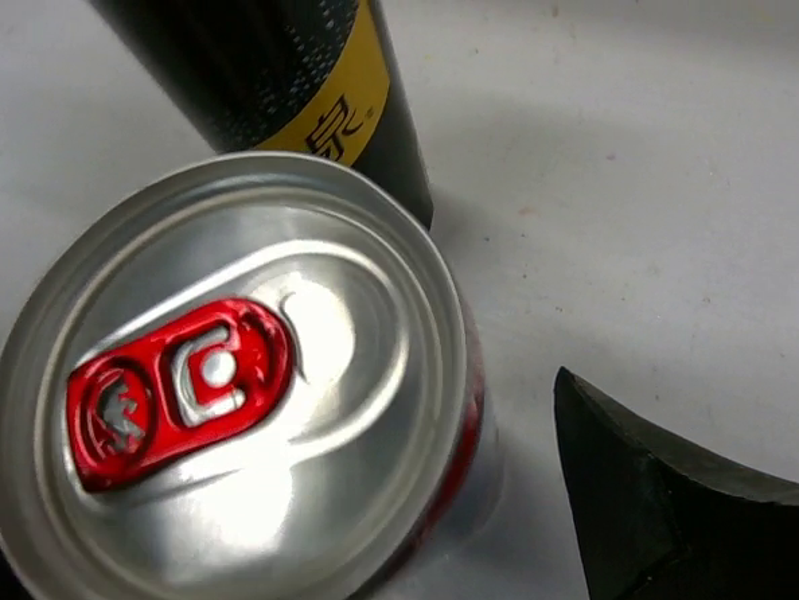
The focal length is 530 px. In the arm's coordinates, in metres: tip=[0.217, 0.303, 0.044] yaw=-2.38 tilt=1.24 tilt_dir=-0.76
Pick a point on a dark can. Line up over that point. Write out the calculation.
Dark can: pixel (267, 74)
Where the gripper would land: (443, 410)
Offset right in the image ≈ -0.019 m
Offset up in the image ≈ 0.048 m
Image right, in the arm's axes = (cos(yaw), sin(yaw)) = (cos(-2.38), sin(-2.38)) = (-0.724, -0.690)
Image up, in the arm's axes = (-sin(yaw), cos(yaw)) = (0.690, -0.724)
Move = offset right * image right + offset up * image up = -0.019 * (-0.724, -0.690) + 0.048 * (0.690, -0.724) = (0.047, -0.022) m
Target = tip + move = (0.217, 0.303) + (0.047, -0.022) = (0.264, 0.281) m
Length of the move = sqrt(0.047^2 + (-0.022)^2) = 0.052 m
Already lined up (within 0.02 m)? 0.052 >= 0.02, so no
